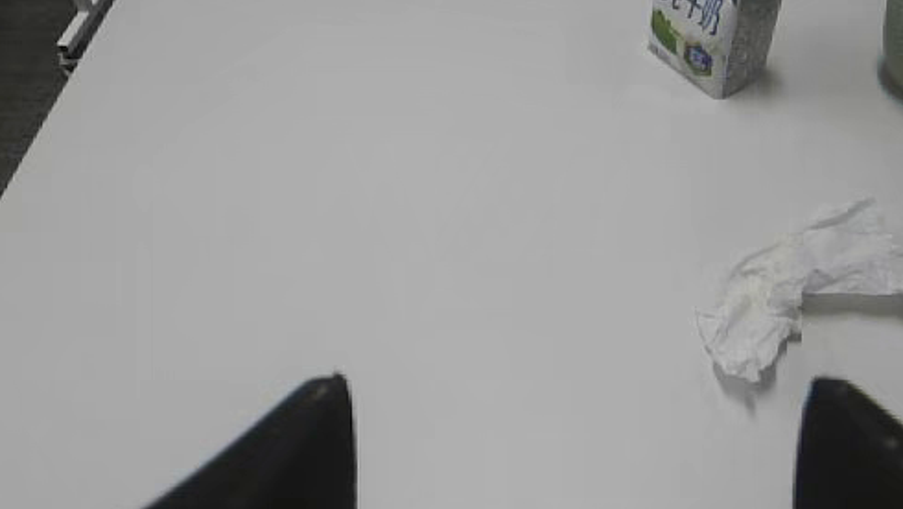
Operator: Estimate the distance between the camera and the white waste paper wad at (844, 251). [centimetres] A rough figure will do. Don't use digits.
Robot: Forty-three centimetres
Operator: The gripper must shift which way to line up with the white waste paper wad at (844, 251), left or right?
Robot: Right
